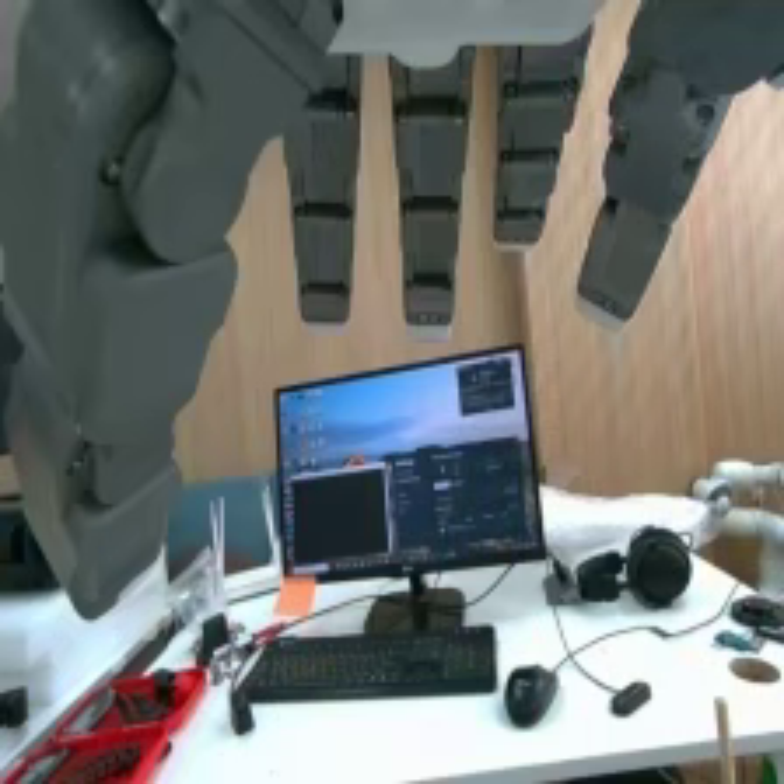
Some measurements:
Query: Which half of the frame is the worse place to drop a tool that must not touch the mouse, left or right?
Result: Right
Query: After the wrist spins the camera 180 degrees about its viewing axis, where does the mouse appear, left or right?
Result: Left
